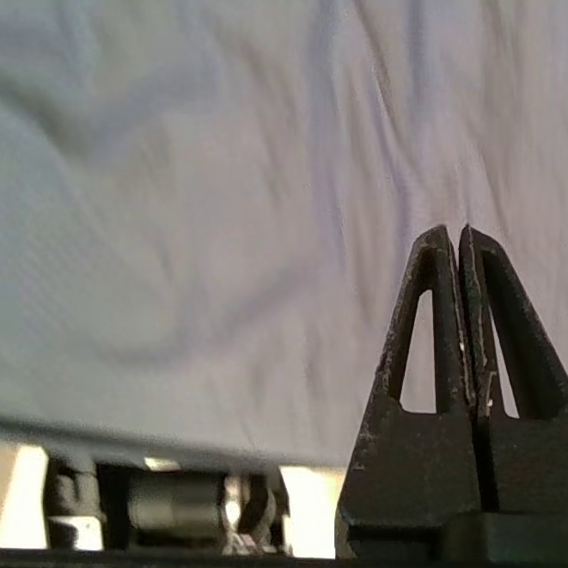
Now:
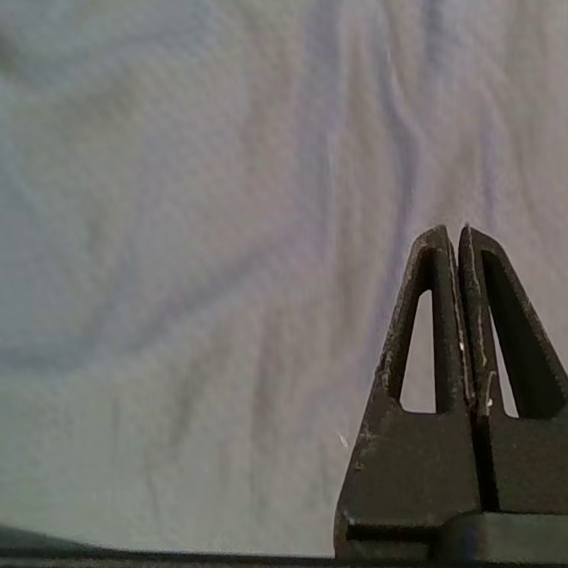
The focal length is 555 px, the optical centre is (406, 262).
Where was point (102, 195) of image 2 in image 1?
[163, 235]
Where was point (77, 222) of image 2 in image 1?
[150, 258]
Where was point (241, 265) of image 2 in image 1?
[280, 284]
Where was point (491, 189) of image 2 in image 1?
[471, 215]
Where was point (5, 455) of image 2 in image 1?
[141, 419]
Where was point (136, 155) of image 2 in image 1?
[182, 201]
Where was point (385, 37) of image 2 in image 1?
[375, 74]
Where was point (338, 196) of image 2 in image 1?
[349, 226]
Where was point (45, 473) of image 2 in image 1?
[170, 428]
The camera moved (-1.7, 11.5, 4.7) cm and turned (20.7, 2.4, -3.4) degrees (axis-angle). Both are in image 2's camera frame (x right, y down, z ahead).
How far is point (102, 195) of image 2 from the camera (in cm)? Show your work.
Match in image 1: (163, 235)
Lens distortion: small
Corrected for the turn = (163, 235) rotated by (-20.7, -2.4, 3.4) degrees = (119, 426)
Shift in y = 426 - 195 = 231 px
Pixels from centre = 426 - 262 = 164 px
Depth = (focal length · move down - pixels from centre · move ahead) / shift = (555 · 11.5 - 164 · 4.7) / 231 = (6382.5 - 770.8) / 231 = 5611.7 / 231 = 24.3 cm
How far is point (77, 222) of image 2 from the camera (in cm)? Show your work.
Match in image 1: (150, 258)
Lens distortion: small
Corrected for the turn = (150, 258) rotated by (-20.7, -2.4, 3.4) degrees = (99, 451)
Shift in y = 451 - 222 = 229 px
Pixels from centre = 451 - 262 = 189 px
Depth = (focal length · move down - pixels from centre · move ahead) / shift = (555 · 11.5 - 189 · 4.7) / 229 = (6382.5 - 888.3) / 229 = 5494.2 / 229 = 24.0 cm
